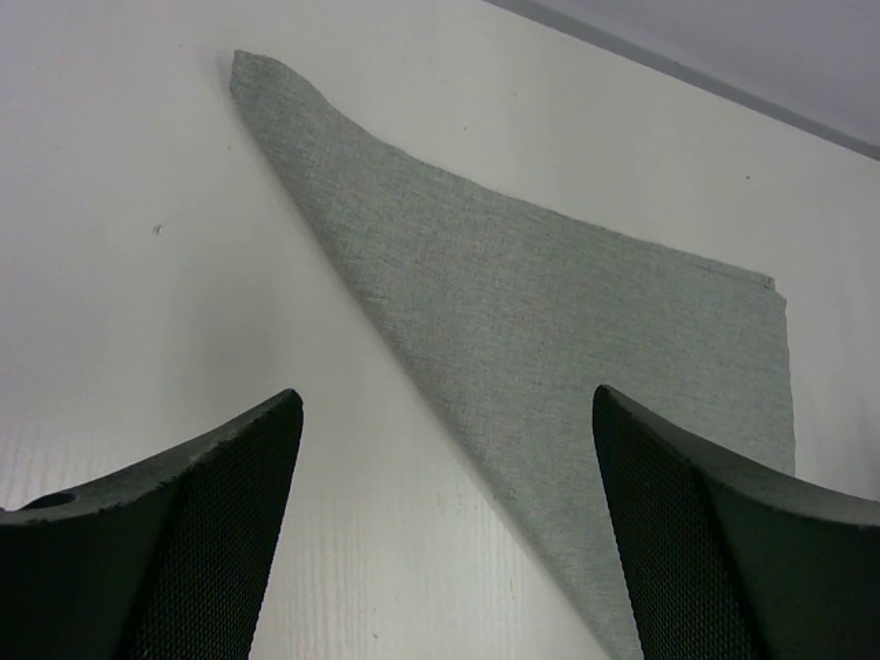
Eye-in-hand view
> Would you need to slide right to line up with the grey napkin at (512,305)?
Yep
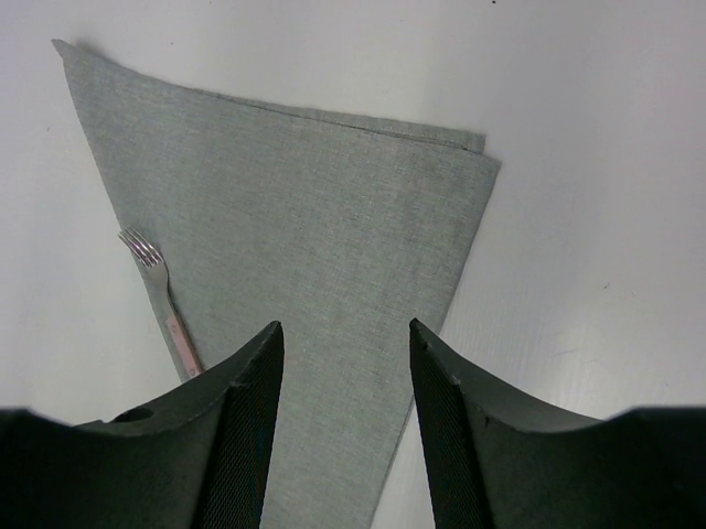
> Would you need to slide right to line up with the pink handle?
Nope
